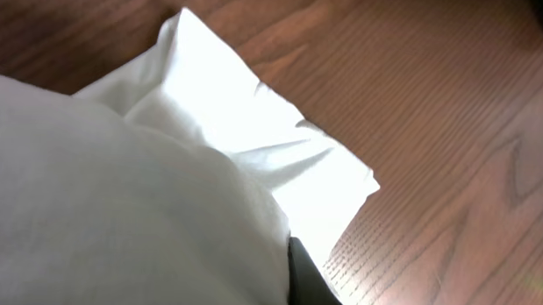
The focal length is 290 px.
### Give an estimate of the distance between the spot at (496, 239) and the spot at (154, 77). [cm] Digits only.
29.3

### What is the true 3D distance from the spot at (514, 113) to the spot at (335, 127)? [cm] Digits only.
17.8

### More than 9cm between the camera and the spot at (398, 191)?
yes

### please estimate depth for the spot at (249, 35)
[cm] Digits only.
18.2

